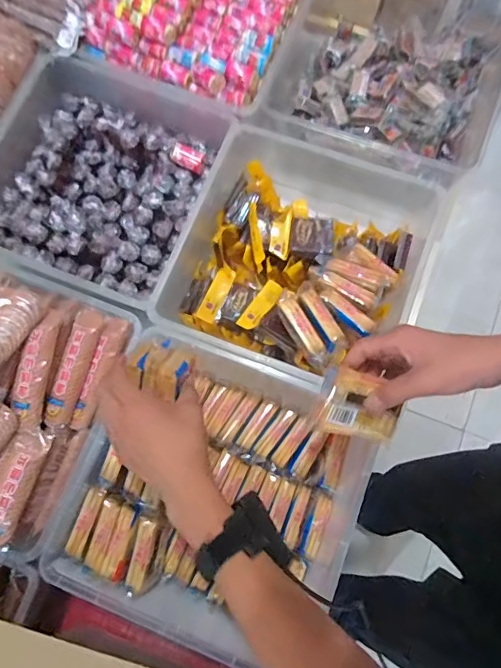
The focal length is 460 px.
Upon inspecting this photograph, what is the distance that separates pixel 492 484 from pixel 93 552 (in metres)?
0.504

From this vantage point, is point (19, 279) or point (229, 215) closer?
point (19, 279)

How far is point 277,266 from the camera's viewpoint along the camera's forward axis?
2.181 feet

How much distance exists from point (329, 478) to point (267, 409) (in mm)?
115

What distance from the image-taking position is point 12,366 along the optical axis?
491mm

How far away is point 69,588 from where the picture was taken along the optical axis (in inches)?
18.51

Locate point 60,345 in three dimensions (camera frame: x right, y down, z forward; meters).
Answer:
(-0.220, 0.014, 0.534)

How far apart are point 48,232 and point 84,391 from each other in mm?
235

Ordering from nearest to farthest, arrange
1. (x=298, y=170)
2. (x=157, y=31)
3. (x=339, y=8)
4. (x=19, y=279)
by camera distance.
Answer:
1. (x=19, y=279)
2. (x=157, y=31)
3. (x=298, y=170)
4. (x=339, y=8)

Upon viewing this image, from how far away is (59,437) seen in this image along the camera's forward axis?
20.02 inches

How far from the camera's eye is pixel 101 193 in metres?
0.662

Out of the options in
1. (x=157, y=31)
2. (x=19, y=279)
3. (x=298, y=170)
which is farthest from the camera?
(x=298, y=170)

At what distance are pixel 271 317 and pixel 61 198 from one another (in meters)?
0.345

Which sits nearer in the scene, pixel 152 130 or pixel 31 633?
pixel 31 633

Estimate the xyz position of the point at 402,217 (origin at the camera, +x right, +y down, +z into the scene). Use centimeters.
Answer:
(22.9, -17.4, 70.5)

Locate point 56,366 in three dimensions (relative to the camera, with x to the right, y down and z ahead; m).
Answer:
(-0.219, 0.037, 0.519)

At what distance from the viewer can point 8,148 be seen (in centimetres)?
65.0

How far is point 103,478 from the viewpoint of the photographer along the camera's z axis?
51.1cm

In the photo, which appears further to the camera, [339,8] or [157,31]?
[339,8]

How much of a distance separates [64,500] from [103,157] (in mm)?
466

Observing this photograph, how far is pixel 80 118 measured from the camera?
660mm

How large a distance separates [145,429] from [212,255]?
317 mm

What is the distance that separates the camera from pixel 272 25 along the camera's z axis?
0.626 meters
